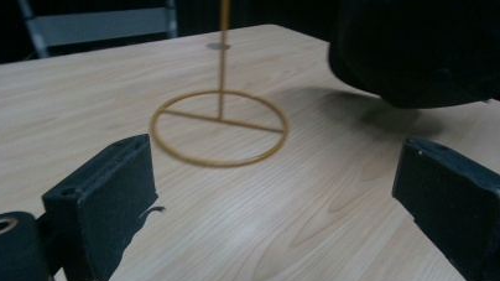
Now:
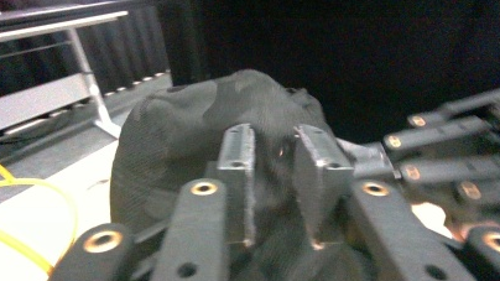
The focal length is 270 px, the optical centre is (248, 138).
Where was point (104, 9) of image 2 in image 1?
out of view
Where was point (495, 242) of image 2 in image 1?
on the gripper
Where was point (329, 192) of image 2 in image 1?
moved
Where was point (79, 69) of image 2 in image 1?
[165, 4]
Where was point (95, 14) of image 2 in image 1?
out of view
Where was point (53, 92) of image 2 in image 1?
[139, 18]
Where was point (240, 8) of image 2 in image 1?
out of view
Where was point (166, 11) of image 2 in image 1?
out of view
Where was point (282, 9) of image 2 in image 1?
out of view
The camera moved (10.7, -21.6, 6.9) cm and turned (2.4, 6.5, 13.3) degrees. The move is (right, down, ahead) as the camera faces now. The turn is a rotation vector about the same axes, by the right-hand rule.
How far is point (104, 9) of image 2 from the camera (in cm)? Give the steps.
In image 1: out of view, so can't triangulate
Depth ≈ 111.2 cm
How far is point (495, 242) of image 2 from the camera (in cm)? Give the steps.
In image 1: it moves with the camera, so can't triangulate
Depth ≈ 5.6 cm
